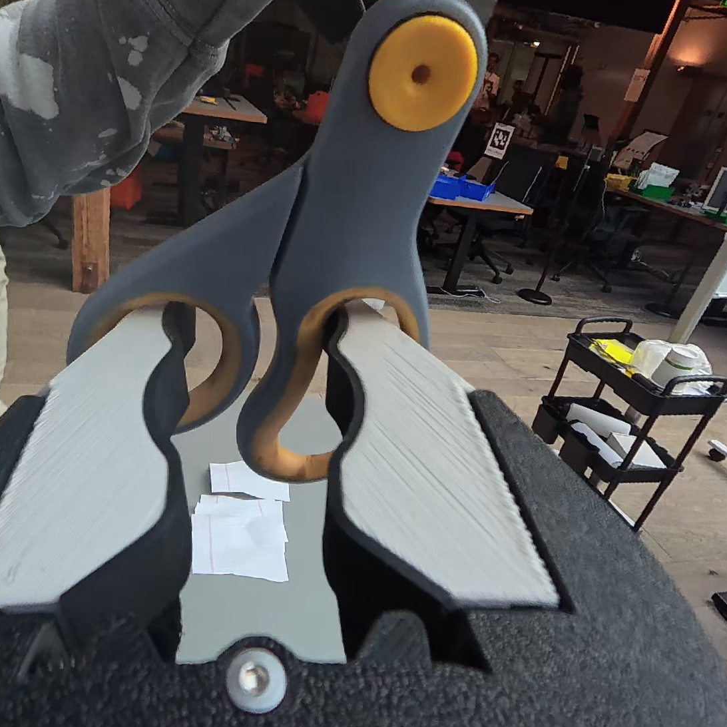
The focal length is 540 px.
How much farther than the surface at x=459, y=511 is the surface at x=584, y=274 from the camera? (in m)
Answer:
5.24 metres
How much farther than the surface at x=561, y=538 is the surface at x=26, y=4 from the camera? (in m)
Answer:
0.18 metres
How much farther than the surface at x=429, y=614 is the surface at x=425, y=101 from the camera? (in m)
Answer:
0.03 metres
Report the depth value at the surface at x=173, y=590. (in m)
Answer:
0.08 metres
